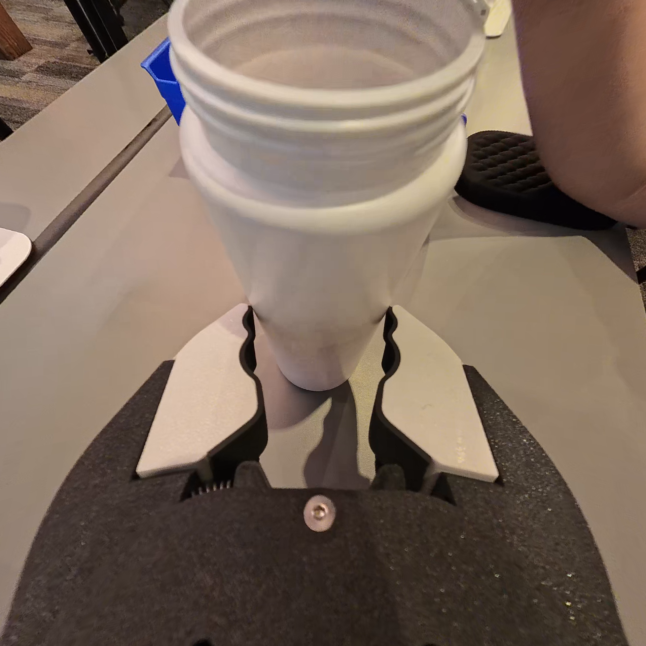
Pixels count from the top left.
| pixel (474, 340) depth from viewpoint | 0.24 m |
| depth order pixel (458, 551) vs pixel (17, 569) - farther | Pixel (17, 569) |
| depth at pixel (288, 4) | 0.07 m |
